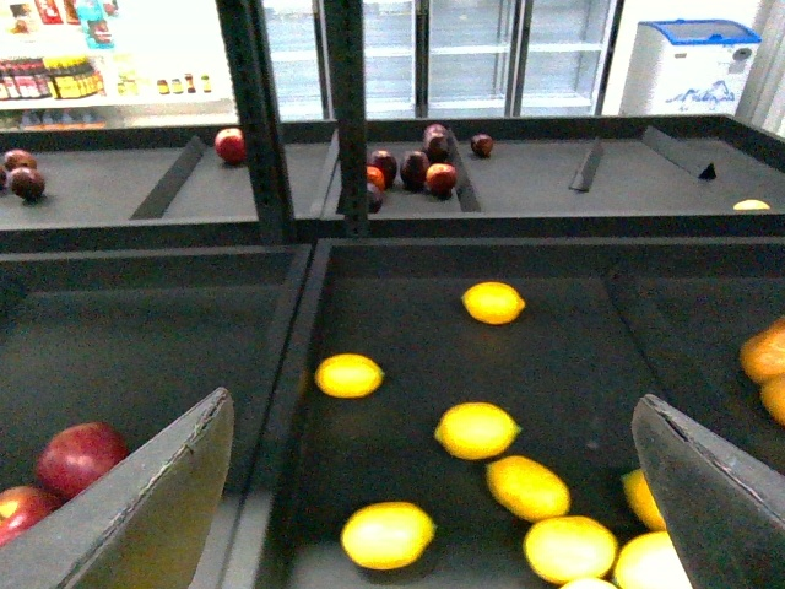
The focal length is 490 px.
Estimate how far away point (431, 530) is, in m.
0.472
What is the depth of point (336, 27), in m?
0.703
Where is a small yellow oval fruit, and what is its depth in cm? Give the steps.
Location: (385, 536)
Edges: (341, 536), (433, 536)
Size in the image = 433 - 341 = 92 px
Actual size ≈ 8.7 cm
Distance = focal length × actual size / size in the image = 490 × 8.7 / 92 = 46.3 cm
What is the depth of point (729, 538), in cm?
7.6
